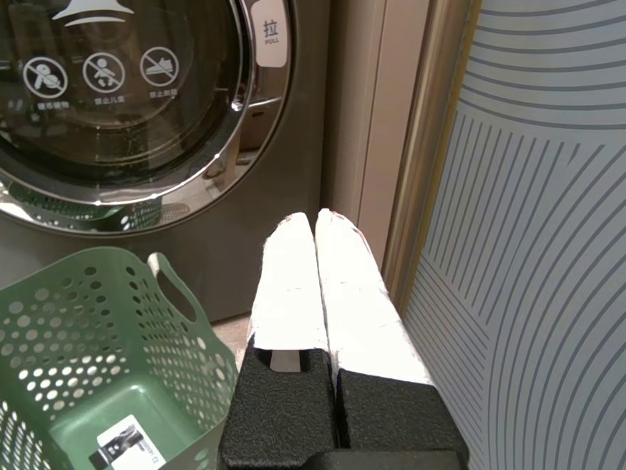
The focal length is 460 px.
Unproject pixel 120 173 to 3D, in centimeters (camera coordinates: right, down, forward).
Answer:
(-29.5, -9.4, 68.4)

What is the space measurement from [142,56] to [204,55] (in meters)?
0.084

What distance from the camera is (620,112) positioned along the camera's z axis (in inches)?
10.94

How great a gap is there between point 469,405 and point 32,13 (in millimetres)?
661

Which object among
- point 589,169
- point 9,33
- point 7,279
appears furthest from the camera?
point 7,279

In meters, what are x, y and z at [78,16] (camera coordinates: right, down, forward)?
(-0.288, -0.267, 0.548)

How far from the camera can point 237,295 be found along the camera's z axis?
0.937 meters

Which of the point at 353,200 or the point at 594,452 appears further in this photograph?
the point at 353,200

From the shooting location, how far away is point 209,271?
0.867 m

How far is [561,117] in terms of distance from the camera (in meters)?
0.315

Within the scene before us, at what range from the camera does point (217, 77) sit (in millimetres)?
663

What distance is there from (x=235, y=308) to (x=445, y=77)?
73.9 cm

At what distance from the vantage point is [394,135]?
2.613ft

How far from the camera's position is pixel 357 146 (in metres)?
0.801

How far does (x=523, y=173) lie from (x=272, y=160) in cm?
47.8

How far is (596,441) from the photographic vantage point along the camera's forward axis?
1.137 feet

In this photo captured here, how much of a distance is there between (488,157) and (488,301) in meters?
0.129

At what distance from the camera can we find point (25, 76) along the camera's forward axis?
22.09 inches

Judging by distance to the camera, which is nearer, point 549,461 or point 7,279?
point 549,461

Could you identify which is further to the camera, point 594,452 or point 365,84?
point 365,84

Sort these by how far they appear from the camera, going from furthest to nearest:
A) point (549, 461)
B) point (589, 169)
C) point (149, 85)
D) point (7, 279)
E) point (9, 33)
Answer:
point (7, 279) → point (149, 85) → point (9, 33) → point (549, 461) → point (589, 169)

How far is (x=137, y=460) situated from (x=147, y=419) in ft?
0.241

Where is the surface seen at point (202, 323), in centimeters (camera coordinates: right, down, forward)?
(-14.3, 11.3, 58.0)
